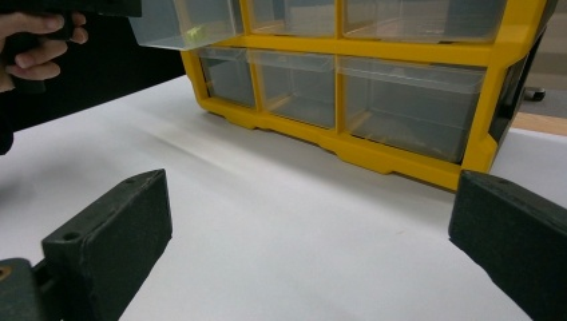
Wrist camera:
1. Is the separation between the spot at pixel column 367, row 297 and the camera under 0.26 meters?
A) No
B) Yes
B
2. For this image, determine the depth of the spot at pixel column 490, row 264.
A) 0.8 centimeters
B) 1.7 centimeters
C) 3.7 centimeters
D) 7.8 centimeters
D
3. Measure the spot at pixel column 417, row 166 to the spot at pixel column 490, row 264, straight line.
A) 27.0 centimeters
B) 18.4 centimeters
B
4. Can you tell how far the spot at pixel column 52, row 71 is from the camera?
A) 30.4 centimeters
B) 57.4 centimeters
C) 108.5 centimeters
A
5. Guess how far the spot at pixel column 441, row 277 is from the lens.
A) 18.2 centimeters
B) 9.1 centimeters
A
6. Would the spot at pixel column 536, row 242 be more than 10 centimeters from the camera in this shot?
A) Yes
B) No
B
